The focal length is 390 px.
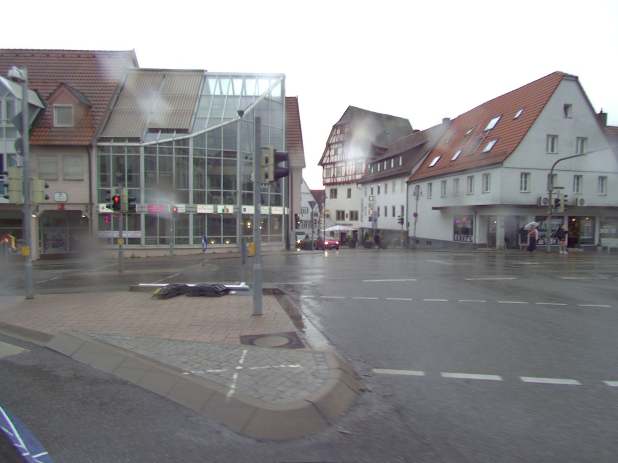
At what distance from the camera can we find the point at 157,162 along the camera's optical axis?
71.8ft

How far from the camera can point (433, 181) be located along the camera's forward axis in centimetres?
3320

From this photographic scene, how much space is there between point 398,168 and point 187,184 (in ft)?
83.5

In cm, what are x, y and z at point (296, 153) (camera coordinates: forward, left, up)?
(3013, 95, 590)

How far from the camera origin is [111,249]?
71.7 ft

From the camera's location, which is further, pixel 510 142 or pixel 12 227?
pixel 12 227

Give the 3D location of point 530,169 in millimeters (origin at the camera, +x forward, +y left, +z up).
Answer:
(25869, -14974, 4066)

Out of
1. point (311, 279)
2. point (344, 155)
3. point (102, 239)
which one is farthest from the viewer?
point (344, 155)

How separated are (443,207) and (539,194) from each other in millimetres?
7225

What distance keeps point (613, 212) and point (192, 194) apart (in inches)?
1155

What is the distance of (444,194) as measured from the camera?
106 feet

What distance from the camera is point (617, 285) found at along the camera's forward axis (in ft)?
31.2

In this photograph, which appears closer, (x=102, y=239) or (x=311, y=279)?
(x=311, y=279)

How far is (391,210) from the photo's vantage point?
41692 millimetres

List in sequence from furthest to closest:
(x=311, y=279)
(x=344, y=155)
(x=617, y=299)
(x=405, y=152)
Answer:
(x=344, y=155) > (x=405, y=152) > (x=311, y=279) > (x=617, y=299)

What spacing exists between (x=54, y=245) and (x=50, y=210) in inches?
146

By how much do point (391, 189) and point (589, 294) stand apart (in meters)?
34.3

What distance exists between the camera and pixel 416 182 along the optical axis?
35269mm

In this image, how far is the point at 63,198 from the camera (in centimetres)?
2142

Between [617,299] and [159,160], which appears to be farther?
[159,160]

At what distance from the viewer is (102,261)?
22.0 m

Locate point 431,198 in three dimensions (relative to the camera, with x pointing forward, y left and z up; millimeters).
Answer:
(33908, -10856, 2795)

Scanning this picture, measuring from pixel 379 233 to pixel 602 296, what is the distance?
32.0m
